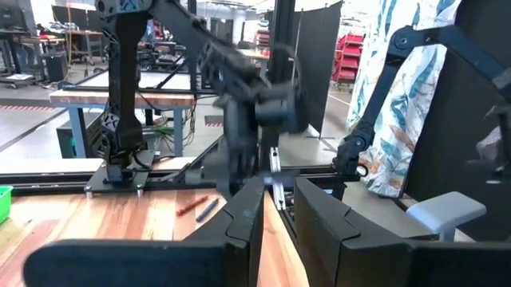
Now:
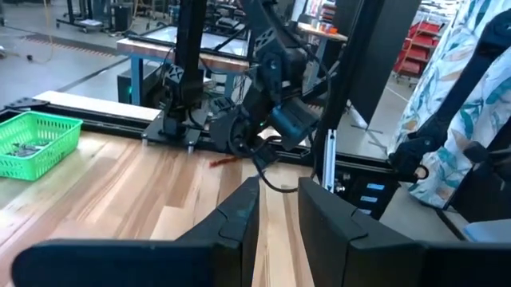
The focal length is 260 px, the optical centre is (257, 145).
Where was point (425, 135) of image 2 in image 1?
[356, 137]
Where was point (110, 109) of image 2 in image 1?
[46, 168]
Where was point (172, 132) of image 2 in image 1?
[117, 179]
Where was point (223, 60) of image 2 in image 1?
[167, 96]
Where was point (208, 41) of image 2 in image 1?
[150, 80]
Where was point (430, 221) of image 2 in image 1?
[391, 211]
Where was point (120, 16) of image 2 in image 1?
[52, 66]
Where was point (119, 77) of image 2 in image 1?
[58, 130]
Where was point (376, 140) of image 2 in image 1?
[330, 146]
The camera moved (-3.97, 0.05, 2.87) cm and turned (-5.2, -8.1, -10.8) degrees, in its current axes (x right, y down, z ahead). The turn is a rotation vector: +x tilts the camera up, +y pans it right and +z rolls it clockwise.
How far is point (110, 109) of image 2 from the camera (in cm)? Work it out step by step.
Same point in image 1: (46, 168)
Lens distortion: small
With the camera's turn undone = (46, 168) rotated by (5.2, 8.1, 10.8) degrees = (102, 110)
Shift in x = 102 - 110 = -8 px, too small to triangulate
Estimated depth ≈ 70.8 cm
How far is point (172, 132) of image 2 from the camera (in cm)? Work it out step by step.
Same point in image 1: (117, 179)
Lens distortion: small
With the camera's turn undone = (117, 179) rotated by (5.2, 8.1, 10.8) degrees = (160, 132)
Shift in x = 160 - 172 = -12 px
Pixels from centre = 160 - 257 = -97 px
Depth = (focal length * move right - pixels from centre * move ahead) / shift = (260 * (-3.97) - (-97) * 2.87) / (-12) = (-1032.2 - (-278.39)) / (-12) = -753.81 / (-12) = 62.8 cm
